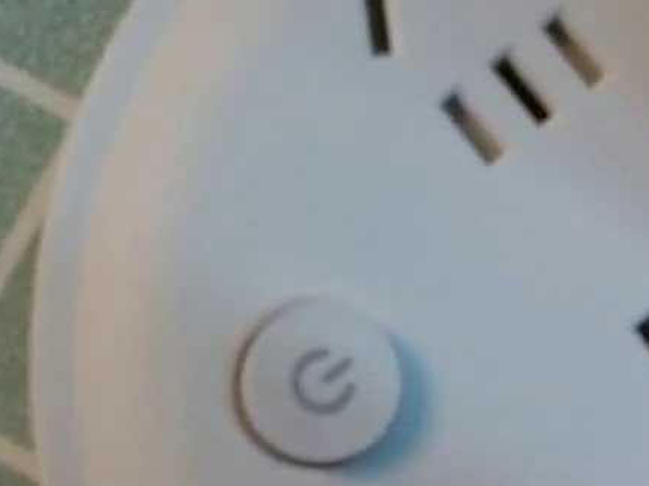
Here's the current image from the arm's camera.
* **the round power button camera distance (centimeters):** 12
